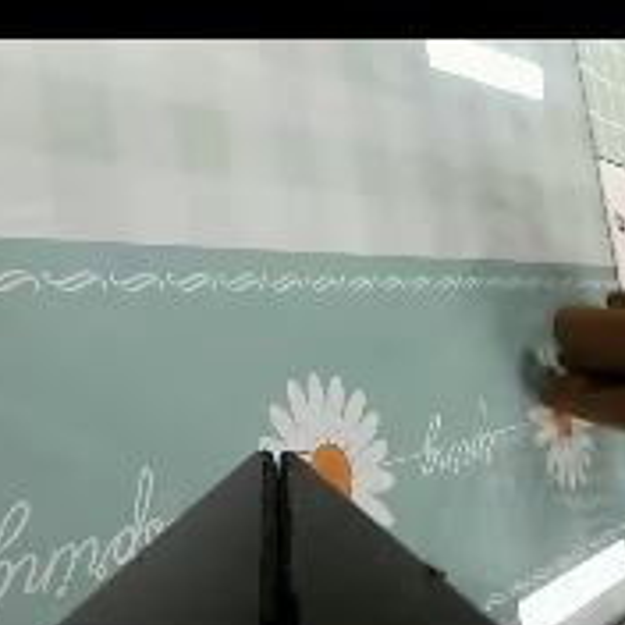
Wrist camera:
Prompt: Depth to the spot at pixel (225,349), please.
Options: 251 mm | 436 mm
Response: 436 mm

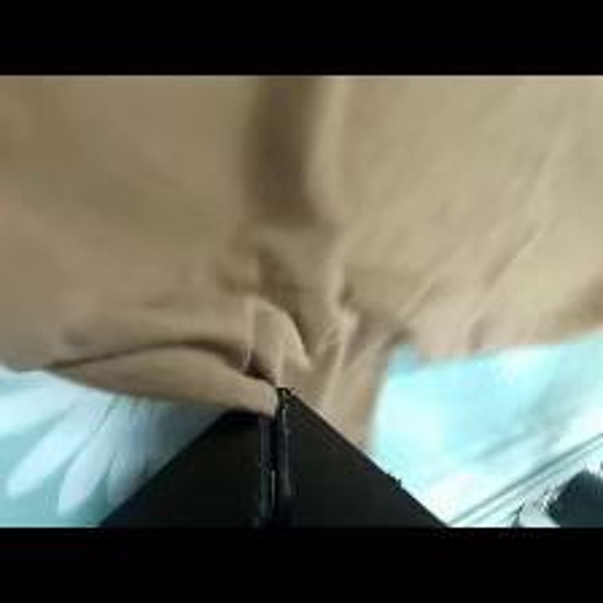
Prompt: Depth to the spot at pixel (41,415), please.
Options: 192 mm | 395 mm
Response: 192 mm

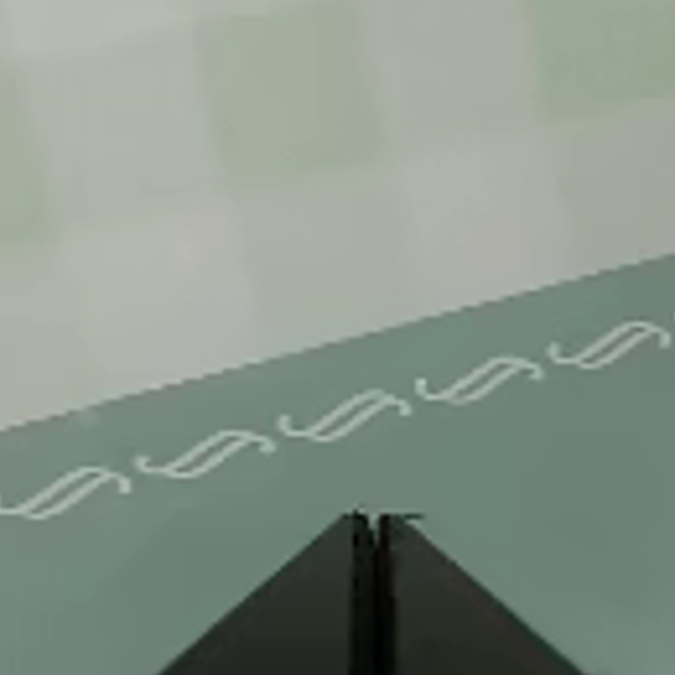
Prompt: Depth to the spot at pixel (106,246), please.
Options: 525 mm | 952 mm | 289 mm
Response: 289 mm

